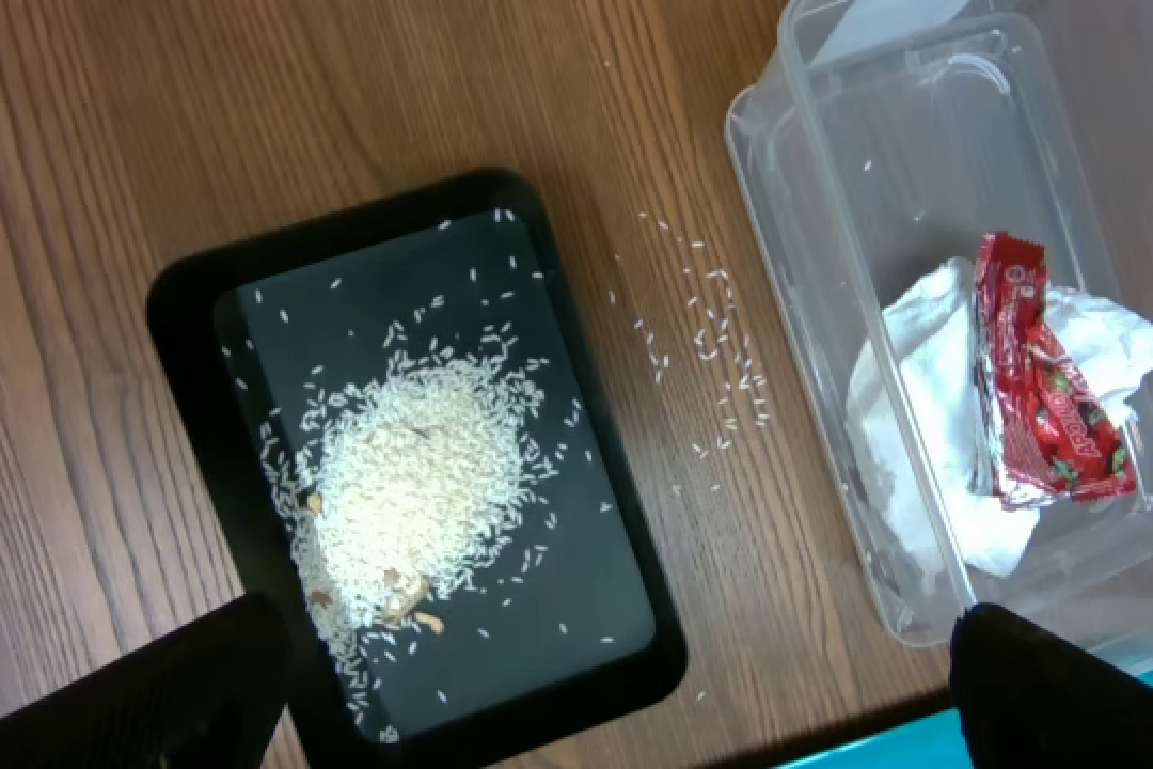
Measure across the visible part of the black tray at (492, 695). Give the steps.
Real size ~ 19.2 cm
Opposite edges: (228, 546), (610, 421)
Size in pixels = sqrt((610 - 228)**2 + (546 - 421)**2) = 402 px
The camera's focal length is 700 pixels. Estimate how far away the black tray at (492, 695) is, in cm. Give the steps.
Distance from the camera = focal length * real size / size in pixels = 700 * 19.2 / 402 = 33.4 cm
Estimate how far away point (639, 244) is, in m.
0.372
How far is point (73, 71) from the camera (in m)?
0.340
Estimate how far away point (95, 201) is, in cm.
34.2
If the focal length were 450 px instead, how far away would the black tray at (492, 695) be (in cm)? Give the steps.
Distance from the camera = focal length * real size / size in pixels = 450 * 19.2 / 402 = 21.5 cm
